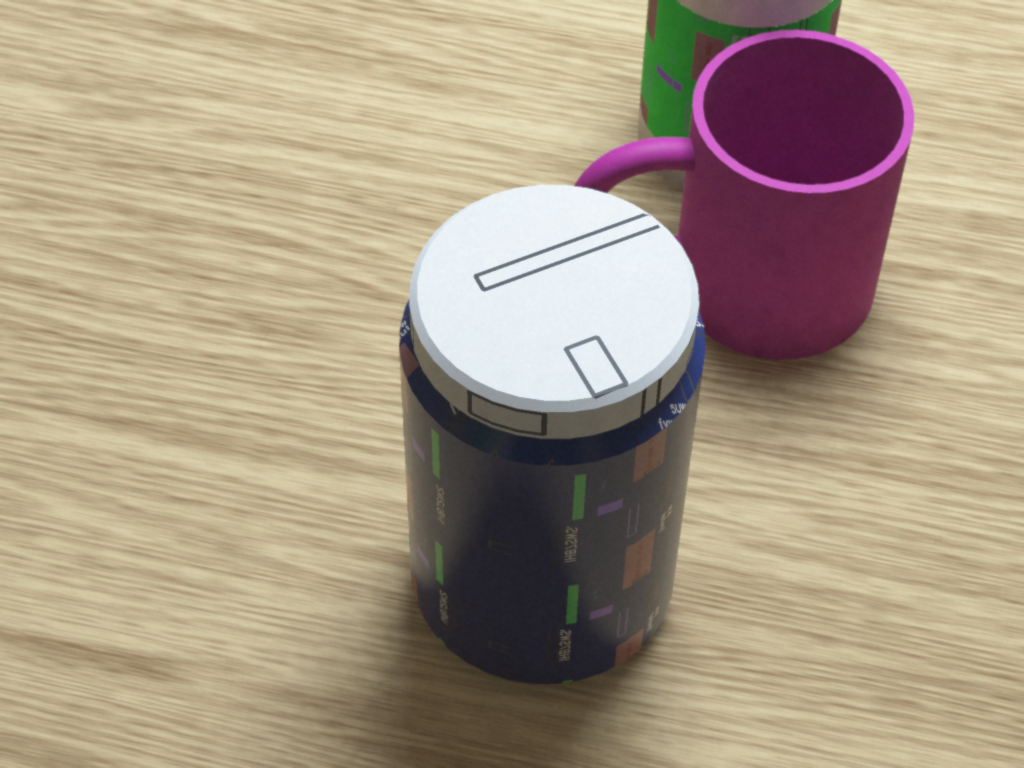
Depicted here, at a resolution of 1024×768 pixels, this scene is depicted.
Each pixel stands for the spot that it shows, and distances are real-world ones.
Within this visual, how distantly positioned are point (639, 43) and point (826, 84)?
11.3 centimetres

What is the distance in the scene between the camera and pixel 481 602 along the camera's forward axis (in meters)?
0.585

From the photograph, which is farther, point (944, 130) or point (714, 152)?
point (944, 130)

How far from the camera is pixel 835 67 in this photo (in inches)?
26.26

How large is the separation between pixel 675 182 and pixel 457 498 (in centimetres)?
21.5

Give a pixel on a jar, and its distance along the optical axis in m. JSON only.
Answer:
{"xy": [548, 429], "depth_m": 0.517}

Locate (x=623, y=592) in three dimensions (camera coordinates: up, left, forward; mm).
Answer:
(-56, -30, 584)

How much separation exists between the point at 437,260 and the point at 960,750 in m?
0.210

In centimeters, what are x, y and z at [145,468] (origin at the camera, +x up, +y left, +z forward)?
(-2.6, 11.2, 66.3)

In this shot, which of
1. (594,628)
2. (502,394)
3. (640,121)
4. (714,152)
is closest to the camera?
(502,394)

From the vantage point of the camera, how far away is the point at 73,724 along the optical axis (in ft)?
2.006

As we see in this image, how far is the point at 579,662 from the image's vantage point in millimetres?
606

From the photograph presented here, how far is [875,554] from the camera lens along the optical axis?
647 millimetres

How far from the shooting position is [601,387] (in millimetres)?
513

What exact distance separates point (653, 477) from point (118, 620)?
7.02 inches

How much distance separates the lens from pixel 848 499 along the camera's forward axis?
0.658m

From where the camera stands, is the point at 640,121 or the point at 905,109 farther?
the point at 640,121

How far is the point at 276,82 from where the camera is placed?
29.85 inches
